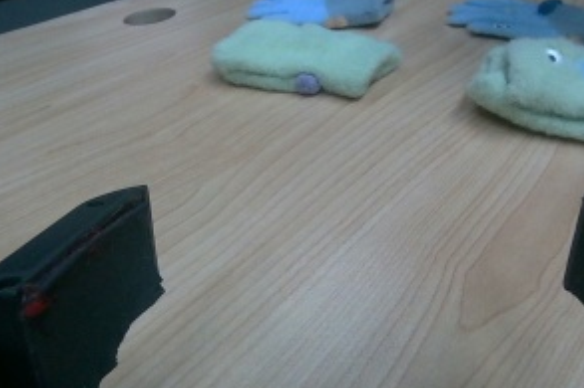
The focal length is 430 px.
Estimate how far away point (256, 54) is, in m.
0.271
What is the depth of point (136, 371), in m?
0.135
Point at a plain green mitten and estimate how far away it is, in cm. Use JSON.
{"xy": [307, 54], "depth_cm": 27.1}
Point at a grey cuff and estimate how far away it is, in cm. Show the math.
Position in the image: (361, 6)
Opposite edges: (328, 9), (391, 5)
Size in the image = sqrt((391 - 328)^2 + (9 - 5)^2) = 63 px
Physical size: about 5.3 cm
Distance = focal length * physical size / size in the image = 430 * 5.3 / 63 = 36.2 cm
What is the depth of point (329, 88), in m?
0.263
